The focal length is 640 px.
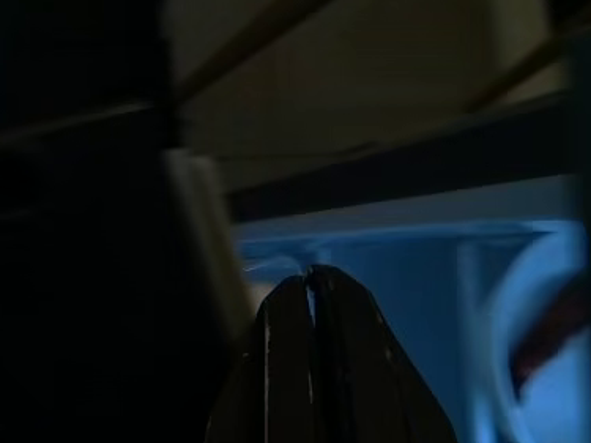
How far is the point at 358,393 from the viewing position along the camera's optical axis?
76 millimetres

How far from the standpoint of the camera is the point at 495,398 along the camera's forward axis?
39.1 centimetres

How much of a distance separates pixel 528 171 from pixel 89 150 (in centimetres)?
17.2

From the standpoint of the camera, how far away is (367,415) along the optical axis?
73 millimetres

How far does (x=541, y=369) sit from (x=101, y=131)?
14.42 inches

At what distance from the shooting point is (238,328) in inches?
3.94

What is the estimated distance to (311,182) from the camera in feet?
1.194

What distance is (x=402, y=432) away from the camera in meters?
0.073

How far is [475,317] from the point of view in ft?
1.329

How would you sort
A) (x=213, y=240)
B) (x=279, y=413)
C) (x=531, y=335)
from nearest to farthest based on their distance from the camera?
1. (x=279, y=413)
2. (x=213, y=240)
3. (x=531, y=335)

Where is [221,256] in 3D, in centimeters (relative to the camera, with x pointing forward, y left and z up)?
(10.4, 1.2, -0.6)

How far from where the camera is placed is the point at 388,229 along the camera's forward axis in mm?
315

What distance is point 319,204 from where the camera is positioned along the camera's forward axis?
358mm

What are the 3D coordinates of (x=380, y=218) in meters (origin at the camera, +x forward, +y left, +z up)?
(0.314, -0.042, 0.002)

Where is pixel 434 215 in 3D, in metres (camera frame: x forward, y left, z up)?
(0.280, -0.060, 0.003)

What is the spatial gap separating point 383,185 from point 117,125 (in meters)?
0.212

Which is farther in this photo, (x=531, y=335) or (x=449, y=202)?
(x=531, y=335)

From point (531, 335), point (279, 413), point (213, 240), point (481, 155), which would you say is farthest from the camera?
point (531, 335)

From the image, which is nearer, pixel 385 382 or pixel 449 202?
pixel 385 382

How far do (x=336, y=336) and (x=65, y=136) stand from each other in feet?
0.178
